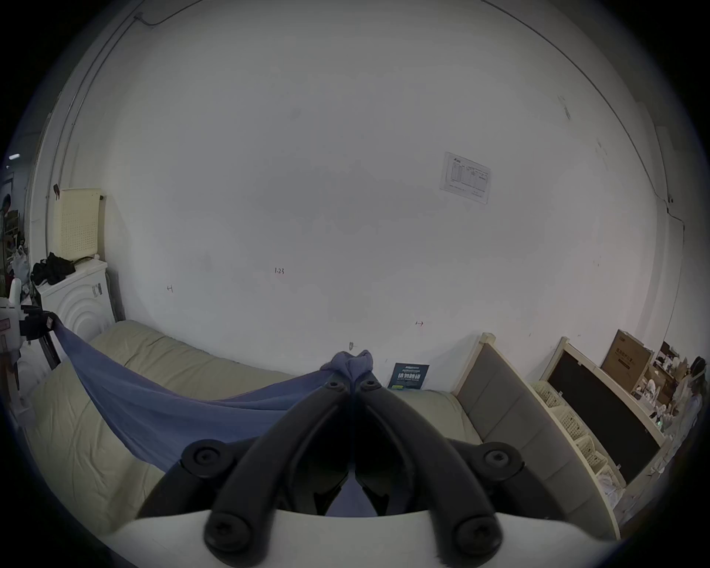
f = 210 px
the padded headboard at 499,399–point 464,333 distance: 14 inches
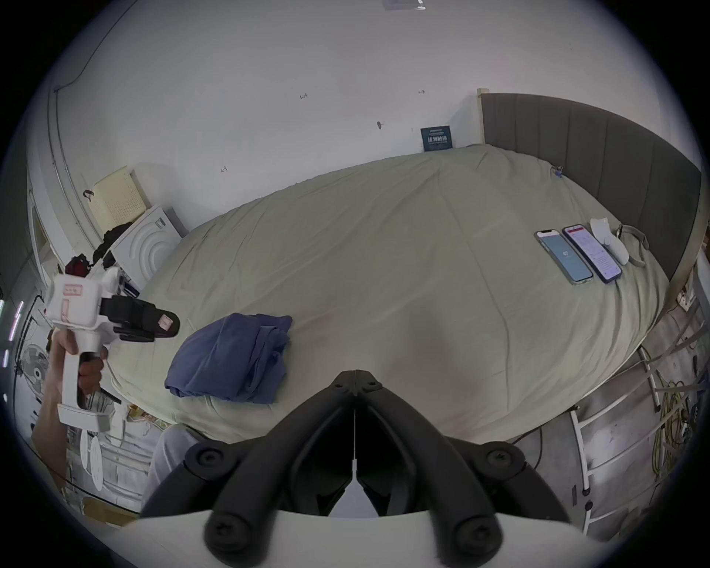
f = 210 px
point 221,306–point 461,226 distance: 22 inches
